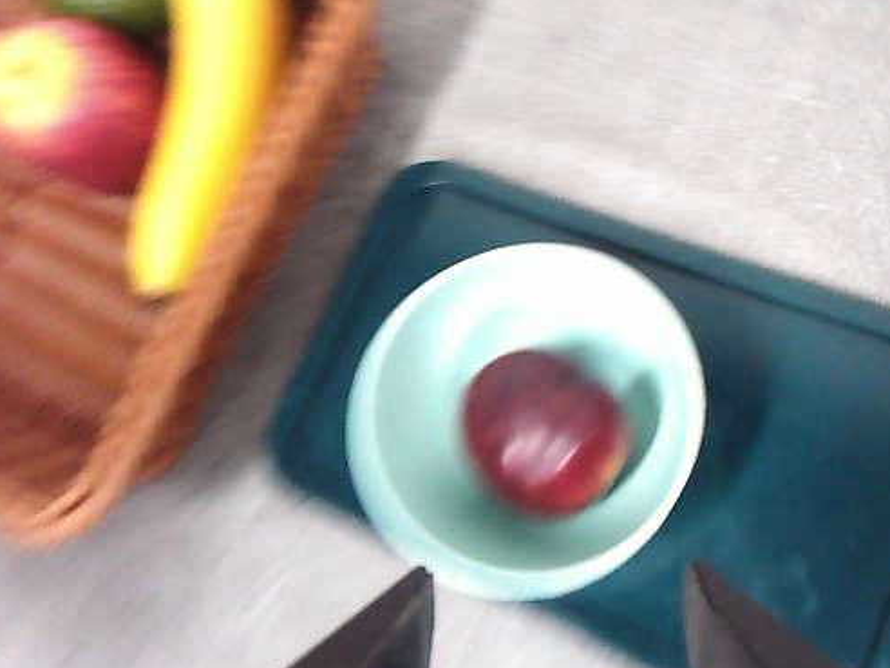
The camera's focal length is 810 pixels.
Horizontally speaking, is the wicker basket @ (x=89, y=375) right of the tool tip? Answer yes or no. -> No
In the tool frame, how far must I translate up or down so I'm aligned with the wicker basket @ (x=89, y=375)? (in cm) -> Down 5.6 centimeters
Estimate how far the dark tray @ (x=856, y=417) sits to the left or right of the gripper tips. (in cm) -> Right 11.2 centimeters
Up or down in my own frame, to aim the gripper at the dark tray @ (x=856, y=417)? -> Down
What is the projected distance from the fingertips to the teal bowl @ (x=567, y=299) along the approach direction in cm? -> ~19.9 centimeters
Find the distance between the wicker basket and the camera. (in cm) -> ~37.9 centimeters
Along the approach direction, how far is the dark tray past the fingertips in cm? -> ~17.8 centimeters
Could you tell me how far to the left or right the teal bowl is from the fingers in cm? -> Right 0.4 centimeters
